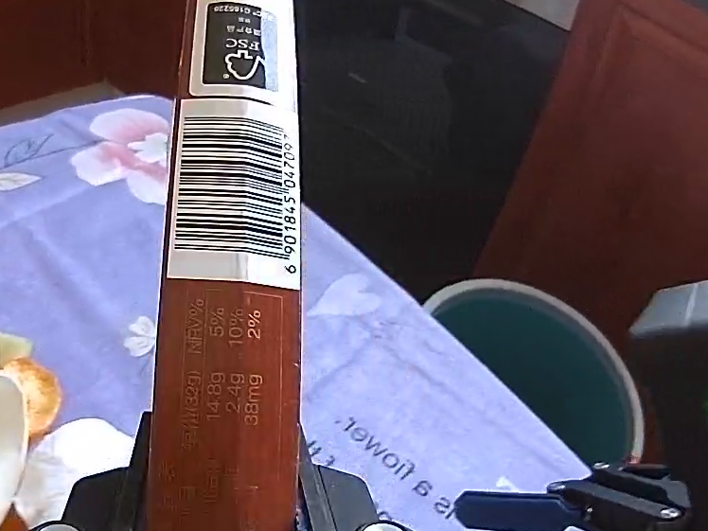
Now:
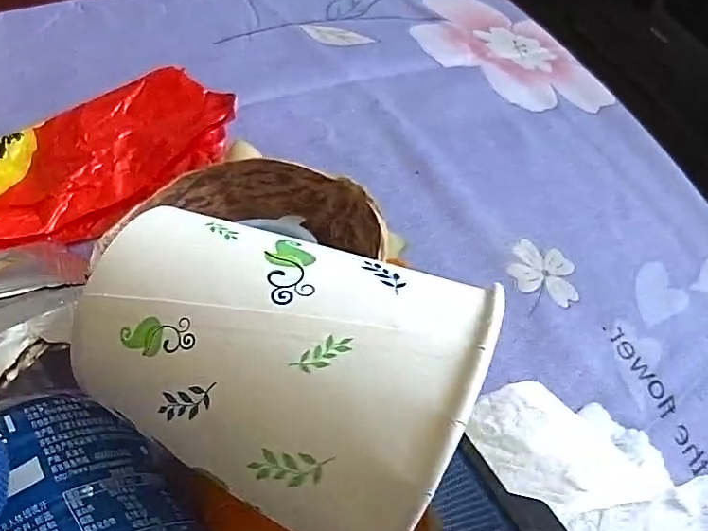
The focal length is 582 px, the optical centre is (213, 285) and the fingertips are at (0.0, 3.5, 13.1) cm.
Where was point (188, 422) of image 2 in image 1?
out of view
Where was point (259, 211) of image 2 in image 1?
out of view
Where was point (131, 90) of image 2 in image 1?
out of view
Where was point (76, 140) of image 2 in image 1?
out of view
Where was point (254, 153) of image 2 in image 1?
out of view
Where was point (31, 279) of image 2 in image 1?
out of view
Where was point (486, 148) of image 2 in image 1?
[119, 249]
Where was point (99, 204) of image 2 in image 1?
out of view
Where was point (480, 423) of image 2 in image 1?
[41, 451]
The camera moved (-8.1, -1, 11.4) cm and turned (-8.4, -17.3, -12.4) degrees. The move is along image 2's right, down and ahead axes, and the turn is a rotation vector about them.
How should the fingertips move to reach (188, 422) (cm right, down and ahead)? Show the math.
In image 1: out of view, so can't triangulate
Depth ≈ 11.1 cm
Right of the camera = (x − centre x) × depth ÷ focal length = (188 − 213) × 11.1 ÷ 582 = -0.5 cm
Down from the camera = (y − centre y) × depth ÷ focal length = (422 − 285) × 11.1 ÷ 582 = 2.6 cm
Offset = (right, down, depth) − fingertips = (-0.5, 2.6, 11.1) − (0.0, 3.5, 13.1) = (-0.5, -0.9, -2.0) cm
Would the fingertips close on that exact spot? maybe
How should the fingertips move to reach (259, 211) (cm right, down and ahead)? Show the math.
In image 1: out of view, so can't triangulate
Depth ≈ 23.3 cm
Right of the camera = (x − centre x) × depth ÷ focal length = (259 − 213) × 23.3 ÷ 582 = 1.8 cm
Down from the camera = (y − centre y) × depth ÷ focal length = (211 − 285) × 23.3 ÷ 582 = -3.0 cm
Offset = (right, down, depth) − fingertips = (1.8, -3.0, 23.3) − (0.0, 3.5, 13.1) = (1.8, -6.5, 10.2) cm
Would the fingertips close on that exact spot? no
